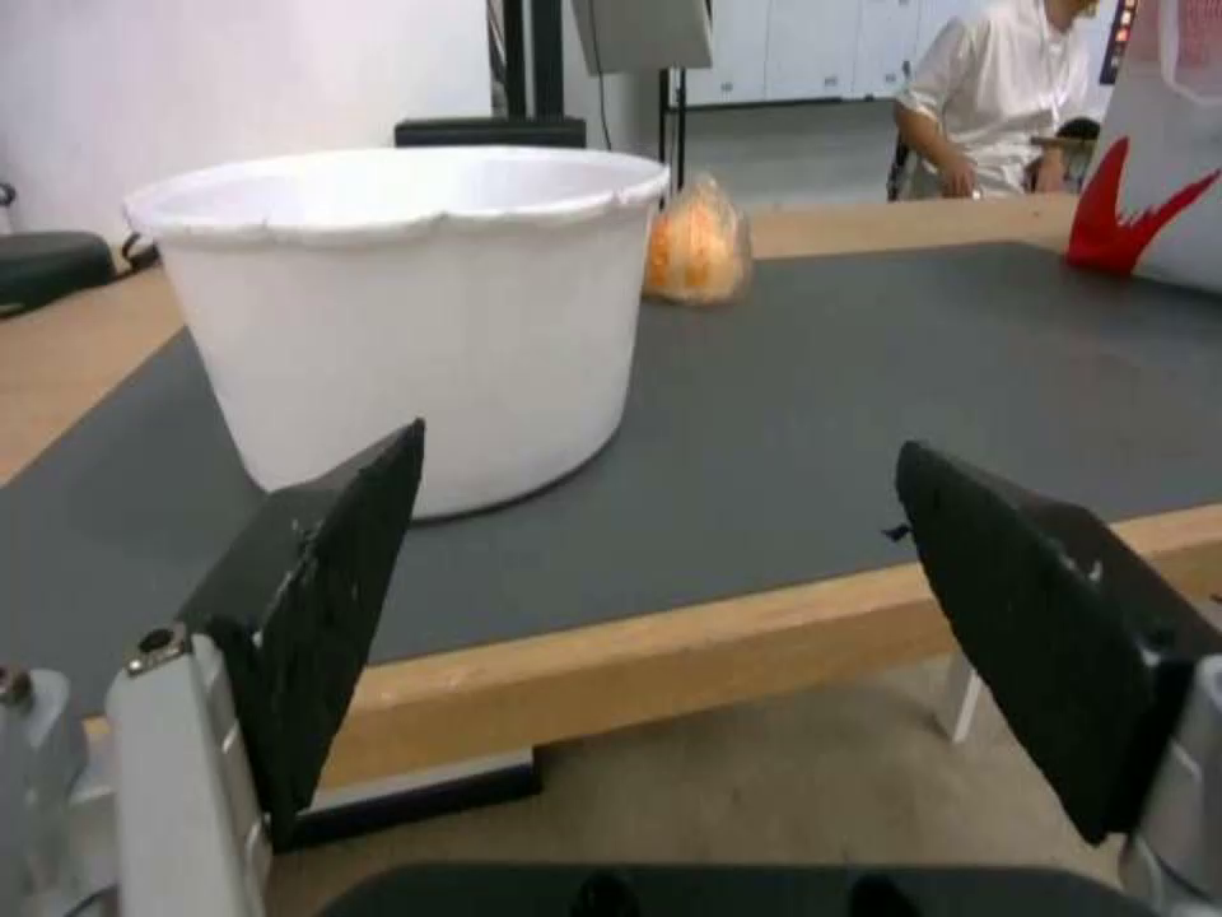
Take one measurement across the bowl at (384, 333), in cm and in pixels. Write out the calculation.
Physical size ≈ 18.7 cm
Edge pixels: (192, 337), (636, 330)
Size in the image = sqrt((636 - 192)^2 + (337 - 330)^2) = 444 px
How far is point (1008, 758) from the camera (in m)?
1.138
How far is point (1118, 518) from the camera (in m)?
0.255
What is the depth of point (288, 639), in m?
0.083
